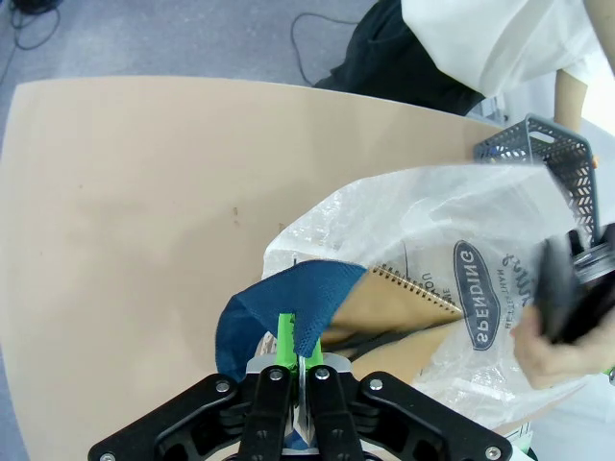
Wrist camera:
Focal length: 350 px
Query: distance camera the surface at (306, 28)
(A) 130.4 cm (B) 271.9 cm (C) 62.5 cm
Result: (A) 130.4 cm
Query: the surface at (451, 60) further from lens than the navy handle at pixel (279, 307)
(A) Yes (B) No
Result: (A) Yes
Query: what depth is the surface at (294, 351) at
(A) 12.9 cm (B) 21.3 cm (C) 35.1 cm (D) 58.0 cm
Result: (A) 12.9 cm
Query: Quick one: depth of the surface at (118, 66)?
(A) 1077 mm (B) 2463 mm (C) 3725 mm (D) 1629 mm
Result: (A) 1077 mm
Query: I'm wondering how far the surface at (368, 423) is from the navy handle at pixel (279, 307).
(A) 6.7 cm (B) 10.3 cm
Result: (A) 6.7 cm
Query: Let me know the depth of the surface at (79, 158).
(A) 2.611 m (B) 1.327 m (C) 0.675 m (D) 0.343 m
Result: (D) 0.343 m
